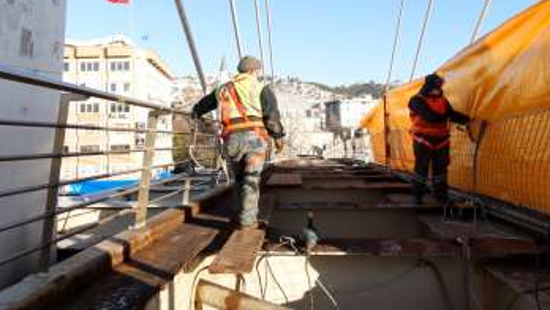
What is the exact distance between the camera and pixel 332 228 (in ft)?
20.1

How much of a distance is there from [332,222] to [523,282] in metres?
2.85

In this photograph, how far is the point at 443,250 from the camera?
3.98 m

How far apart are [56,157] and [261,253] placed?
6.65 feet

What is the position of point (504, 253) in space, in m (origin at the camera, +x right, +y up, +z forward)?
(1.65, -0.70, 3.82)

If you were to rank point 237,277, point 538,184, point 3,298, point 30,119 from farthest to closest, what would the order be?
1. point 538,184
2. point 237,277
3. point 30,119
4. point 3,298

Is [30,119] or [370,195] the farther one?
[370,195]

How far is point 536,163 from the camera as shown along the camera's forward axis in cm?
470

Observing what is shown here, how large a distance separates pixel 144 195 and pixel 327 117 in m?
60.4

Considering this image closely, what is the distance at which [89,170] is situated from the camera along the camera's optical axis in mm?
29129

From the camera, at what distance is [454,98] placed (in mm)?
6662

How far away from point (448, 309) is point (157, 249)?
2.35 meters

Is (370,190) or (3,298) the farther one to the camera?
(370,190)

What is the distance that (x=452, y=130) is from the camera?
736cm

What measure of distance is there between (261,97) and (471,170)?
3474 mm

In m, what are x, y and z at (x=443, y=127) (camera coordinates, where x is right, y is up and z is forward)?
(2.01, 0.35, 6.15)

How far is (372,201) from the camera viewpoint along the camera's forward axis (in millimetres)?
7269

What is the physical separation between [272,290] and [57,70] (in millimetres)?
2406

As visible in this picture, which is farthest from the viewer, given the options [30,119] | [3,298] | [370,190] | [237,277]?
[370,190]

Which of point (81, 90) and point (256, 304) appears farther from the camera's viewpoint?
point (256, 304)

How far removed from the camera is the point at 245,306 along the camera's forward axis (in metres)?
3.31

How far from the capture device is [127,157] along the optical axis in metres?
34.8

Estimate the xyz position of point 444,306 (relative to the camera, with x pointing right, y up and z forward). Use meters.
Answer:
(1.34, -1.18, 4.22)
